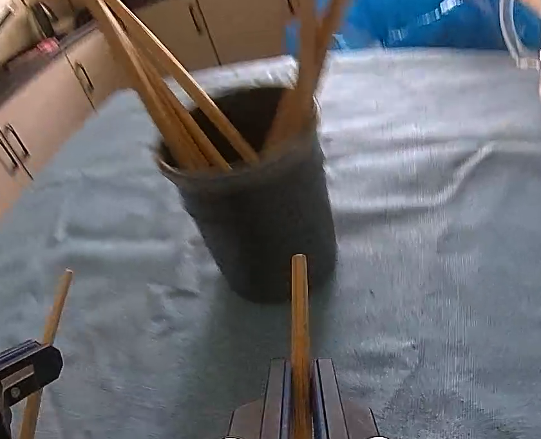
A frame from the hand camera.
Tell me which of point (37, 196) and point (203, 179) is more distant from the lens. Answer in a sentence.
Of point (37, 196) and point (203, 179), the one farther from the camera is point (37, 196).

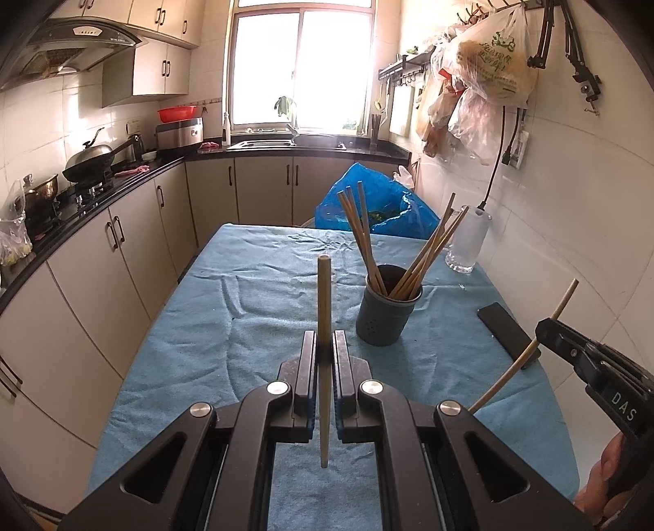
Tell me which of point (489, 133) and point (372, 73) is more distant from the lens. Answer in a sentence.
Of point (489, 133) and point (372, 73), the one farther from the camera is point (372, 73).

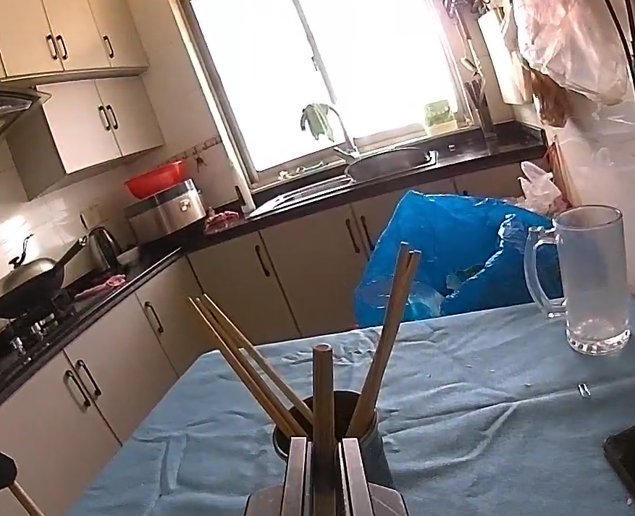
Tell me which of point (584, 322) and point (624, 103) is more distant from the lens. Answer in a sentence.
Of point (584, 322) and point (624, 103), the one farther from the camera is point (624, 103).

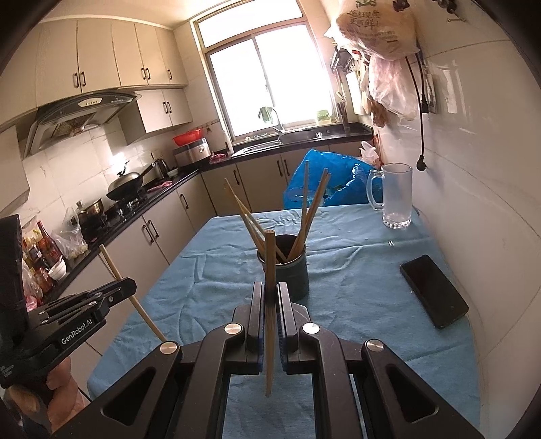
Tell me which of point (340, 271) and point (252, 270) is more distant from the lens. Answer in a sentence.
Of point (340, 271) and point (252, 270), the one farther from the camera is point (252, 270).

